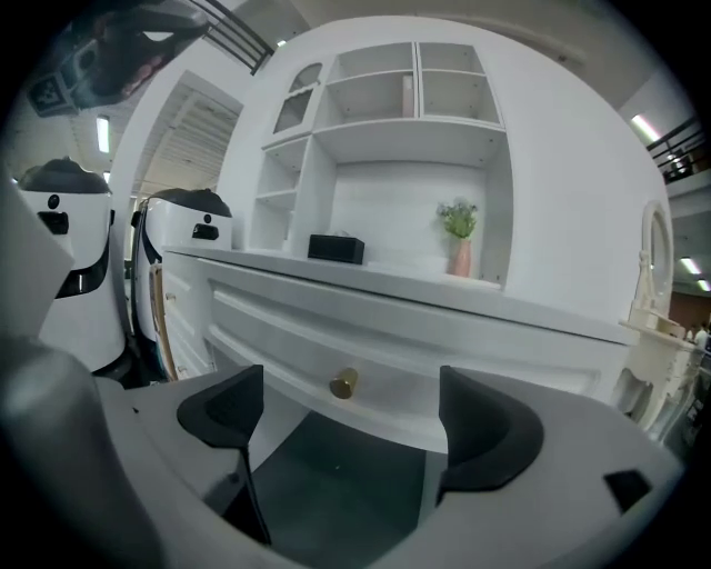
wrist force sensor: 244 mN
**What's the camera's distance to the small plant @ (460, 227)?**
48.6 centimetres, roughly.

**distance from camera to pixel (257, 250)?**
Depth: 67.8 centimetres.

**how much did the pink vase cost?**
Can't tell from a photo.

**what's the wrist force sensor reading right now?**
The wrist force sensor reads 244 mN.

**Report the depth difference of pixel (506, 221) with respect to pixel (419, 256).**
Roughly -26.8 centimetres.

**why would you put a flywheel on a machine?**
A flywheel stores rotational energy, which smooths out changes in speed.

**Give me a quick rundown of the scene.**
A gripper with dark jaw tips is in front of a white cabinet with drawers and open shelving. A black box and a pink vase of greenery sit on the counter. White machines with dark tops stand on the left, and an ornate white piece of furniture is on the right.

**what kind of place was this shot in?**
It's a large indoor space with white furniture and bright ceiling lights, possibly a showroom or robot test area.

